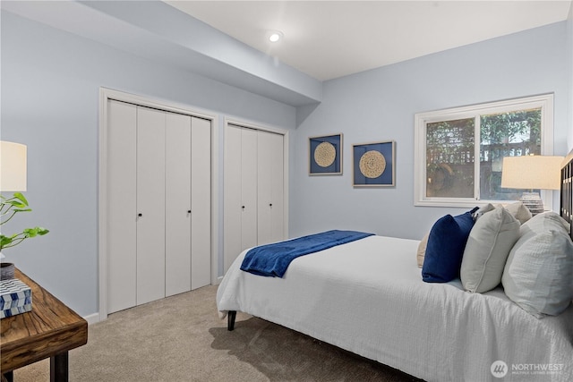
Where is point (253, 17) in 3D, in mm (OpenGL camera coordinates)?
(-290, 1541, -2908)

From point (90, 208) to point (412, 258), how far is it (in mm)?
2576

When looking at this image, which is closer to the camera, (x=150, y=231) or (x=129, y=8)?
(x=129, y=8)

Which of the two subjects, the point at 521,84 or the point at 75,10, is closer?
the point at 75,10

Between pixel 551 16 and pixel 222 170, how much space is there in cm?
349

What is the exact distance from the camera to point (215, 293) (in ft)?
11.4

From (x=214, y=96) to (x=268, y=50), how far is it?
2.57ft

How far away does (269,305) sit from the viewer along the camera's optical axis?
222 cm

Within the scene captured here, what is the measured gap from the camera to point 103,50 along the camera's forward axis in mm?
2789

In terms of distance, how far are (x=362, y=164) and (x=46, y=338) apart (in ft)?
12.2

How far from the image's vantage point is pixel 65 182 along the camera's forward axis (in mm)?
2570

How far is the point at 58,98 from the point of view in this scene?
2533mm

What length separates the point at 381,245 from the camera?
2.78 meters

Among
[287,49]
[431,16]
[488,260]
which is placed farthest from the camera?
[287,49]

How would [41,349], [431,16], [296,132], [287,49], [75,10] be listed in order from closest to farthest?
[41,349]
[75,10]
[431,16]
[287,49]
[296,132]

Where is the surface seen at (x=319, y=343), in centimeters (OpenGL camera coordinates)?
(23, -108, -233)

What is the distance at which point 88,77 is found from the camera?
270 centimetres

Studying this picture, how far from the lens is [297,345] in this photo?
2.31 metres

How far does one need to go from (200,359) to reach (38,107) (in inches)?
85.2

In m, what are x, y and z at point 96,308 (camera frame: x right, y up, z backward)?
(-1.61, -0.99, -2.78)

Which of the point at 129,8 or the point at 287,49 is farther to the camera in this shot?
the point at 287,49

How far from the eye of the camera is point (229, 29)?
3111mm

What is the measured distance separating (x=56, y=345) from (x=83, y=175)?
76.6 inches
